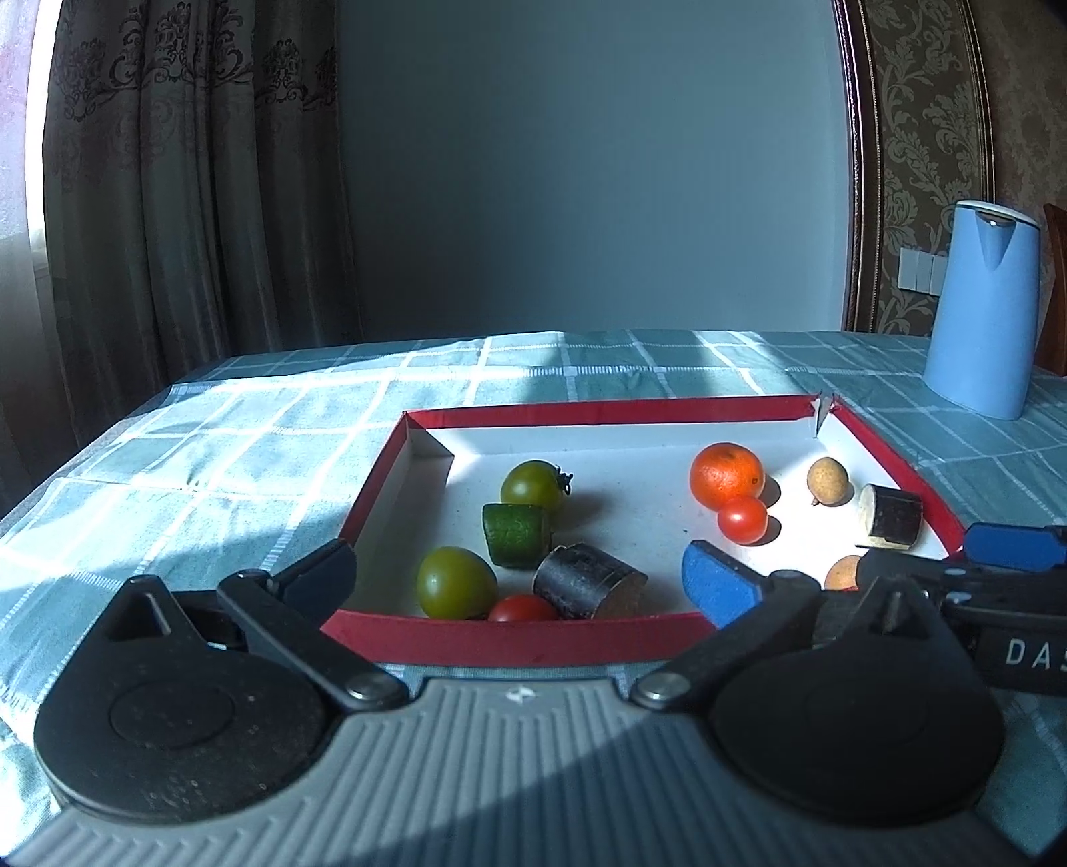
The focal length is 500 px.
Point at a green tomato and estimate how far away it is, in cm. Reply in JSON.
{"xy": [532, 484], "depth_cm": 25.8}
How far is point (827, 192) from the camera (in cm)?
86.1
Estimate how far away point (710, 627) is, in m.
0.166
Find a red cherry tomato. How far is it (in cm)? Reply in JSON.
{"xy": [742, 519], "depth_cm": 23.8}
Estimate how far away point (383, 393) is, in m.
0.461
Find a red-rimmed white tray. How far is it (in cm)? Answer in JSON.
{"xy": [521, 644], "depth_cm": 17.2}
